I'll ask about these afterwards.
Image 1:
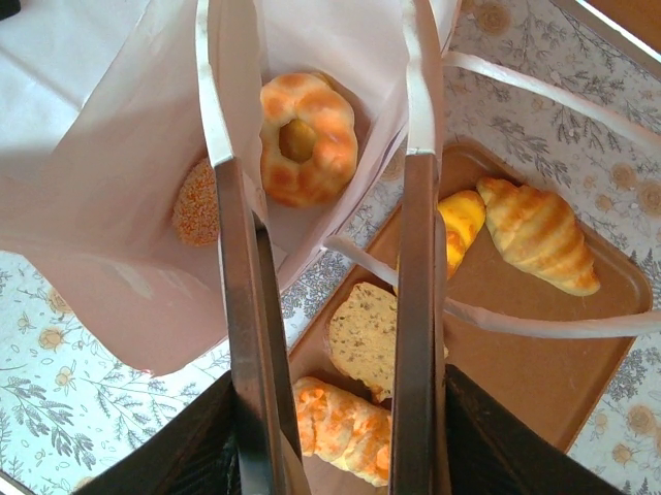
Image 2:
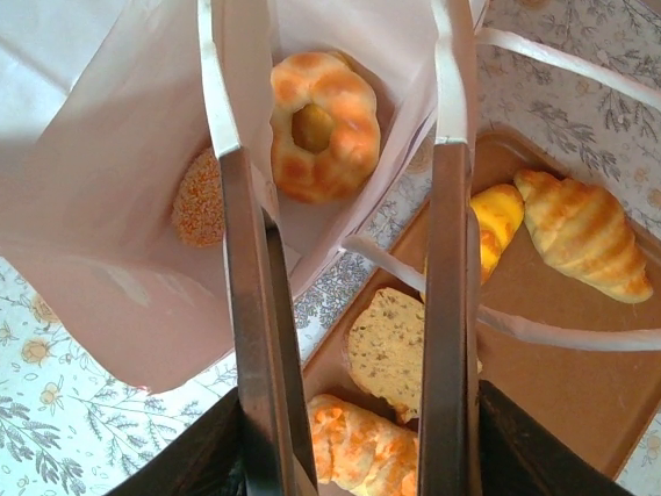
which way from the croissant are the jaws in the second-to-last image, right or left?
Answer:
left
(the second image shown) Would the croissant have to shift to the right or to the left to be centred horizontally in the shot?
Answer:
left
